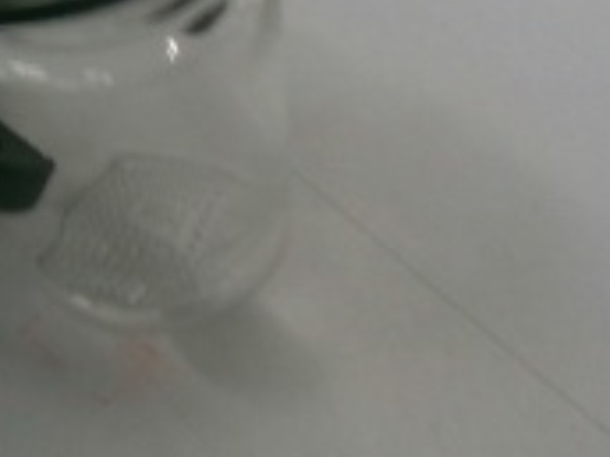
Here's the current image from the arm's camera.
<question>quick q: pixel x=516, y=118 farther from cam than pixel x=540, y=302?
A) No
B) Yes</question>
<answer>B</answer>
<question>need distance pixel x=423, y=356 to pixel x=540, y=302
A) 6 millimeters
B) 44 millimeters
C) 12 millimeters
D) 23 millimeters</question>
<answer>B</answer>
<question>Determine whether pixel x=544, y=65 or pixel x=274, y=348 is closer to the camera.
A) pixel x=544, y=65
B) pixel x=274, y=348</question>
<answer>B</answer>
